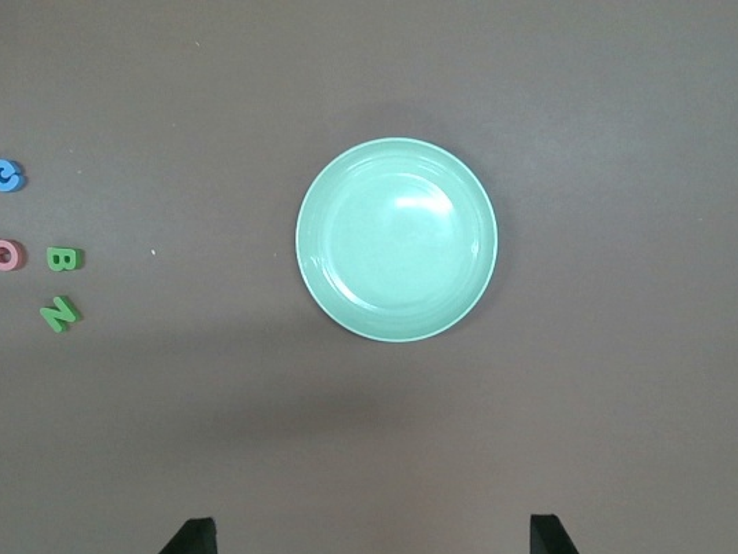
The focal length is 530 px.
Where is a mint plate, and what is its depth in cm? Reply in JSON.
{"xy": [395, 238], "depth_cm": 54.0}
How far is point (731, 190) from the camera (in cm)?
51.9
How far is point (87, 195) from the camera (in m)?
0.551
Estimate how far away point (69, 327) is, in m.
0.578
